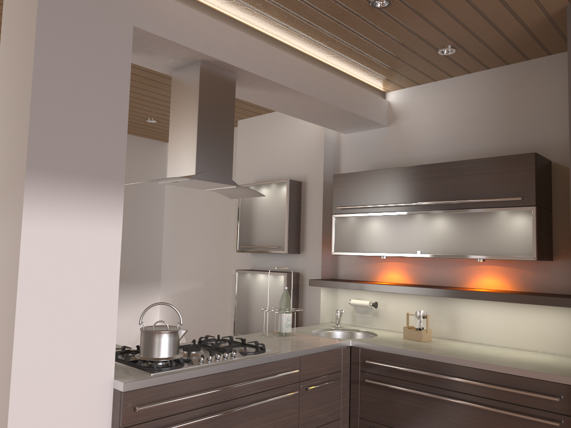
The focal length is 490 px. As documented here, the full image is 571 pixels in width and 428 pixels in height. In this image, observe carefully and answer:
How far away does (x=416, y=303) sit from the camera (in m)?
3.48

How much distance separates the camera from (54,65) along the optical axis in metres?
1.92

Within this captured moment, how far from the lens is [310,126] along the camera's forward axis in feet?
13.4

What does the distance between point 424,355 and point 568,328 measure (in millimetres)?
843

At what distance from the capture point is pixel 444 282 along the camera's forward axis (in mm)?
3359

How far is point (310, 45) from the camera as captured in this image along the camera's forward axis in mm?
2981

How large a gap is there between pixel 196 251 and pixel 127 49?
3.28 meters

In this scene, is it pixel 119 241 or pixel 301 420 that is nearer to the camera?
pixel 119 241

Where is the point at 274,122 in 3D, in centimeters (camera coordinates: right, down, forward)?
(-10, -81, 438)

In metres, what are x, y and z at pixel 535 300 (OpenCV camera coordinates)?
(1.36, 0.47, 2.69)

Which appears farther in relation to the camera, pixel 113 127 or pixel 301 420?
pixel 301 420

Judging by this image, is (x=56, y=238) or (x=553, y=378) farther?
(x=553, y=378)

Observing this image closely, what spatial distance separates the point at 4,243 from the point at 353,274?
256cm

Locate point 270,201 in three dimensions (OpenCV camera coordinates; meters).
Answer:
(-0.13, -0.10, 4.11)

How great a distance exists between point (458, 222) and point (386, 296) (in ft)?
2.98

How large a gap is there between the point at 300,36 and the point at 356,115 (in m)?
0.81

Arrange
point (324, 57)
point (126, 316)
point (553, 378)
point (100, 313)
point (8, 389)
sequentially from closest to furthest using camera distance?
point (8, 389) → point (100, 313) → point (553, 378) → point (324, 57) → point (126, 316)

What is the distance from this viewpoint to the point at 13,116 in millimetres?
1965

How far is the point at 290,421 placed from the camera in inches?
107

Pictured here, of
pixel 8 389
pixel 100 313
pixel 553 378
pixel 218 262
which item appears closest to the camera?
pixel 8 389

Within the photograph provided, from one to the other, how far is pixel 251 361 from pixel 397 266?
1515mm

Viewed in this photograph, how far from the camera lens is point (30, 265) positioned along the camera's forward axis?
1.83 meters

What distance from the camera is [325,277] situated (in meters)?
3.93
